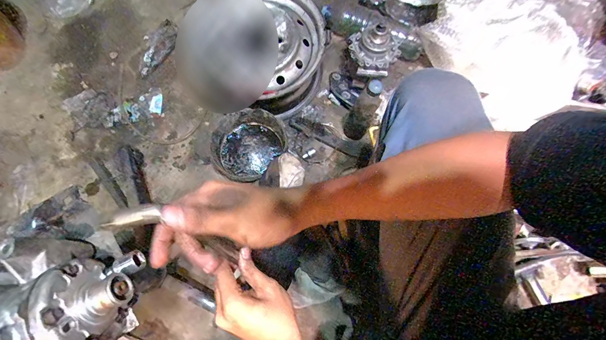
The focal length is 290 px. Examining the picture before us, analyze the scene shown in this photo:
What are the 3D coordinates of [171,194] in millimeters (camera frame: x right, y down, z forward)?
(-359, 67, 791)

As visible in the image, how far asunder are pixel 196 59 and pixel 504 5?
789 millimetres

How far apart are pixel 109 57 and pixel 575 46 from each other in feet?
4.335

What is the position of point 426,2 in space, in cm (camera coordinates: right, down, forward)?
(37.5, -51.0, 88.0)

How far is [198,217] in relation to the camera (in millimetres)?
228

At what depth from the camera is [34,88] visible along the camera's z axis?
83.3cm

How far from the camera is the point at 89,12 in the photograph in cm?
88.4

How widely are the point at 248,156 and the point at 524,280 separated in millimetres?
763

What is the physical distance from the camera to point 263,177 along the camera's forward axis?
0.706 meters

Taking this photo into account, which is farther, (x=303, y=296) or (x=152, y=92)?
(x=152, y=92)

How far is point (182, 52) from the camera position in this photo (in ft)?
2.635

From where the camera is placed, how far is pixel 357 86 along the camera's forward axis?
33.04 inches

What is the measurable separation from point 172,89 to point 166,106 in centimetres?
5.3

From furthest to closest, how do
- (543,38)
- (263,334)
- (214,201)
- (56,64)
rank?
(56,64) → (543,38) → (263,334) → (214,201)

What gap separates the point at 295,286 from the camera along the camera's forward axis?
65.7 cm

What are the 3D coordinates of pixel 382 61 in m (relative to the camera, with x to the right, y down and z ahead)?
(0.199, -0.271, 0.727)

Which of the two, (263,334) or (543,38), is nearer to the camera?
(263,334)

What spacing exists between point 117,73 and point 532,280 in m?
1.237

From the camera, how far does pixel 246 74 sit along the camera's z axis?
2.460 ft

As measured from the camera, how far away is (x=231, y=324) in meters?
0.315

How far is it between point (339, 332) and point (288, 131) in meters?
0.519

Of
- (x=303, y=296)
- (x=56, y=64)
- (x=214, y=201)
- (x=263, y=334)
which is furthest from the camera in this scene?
(x=56, y=64)

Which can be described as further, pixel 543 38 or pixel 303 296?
pixel 543 38
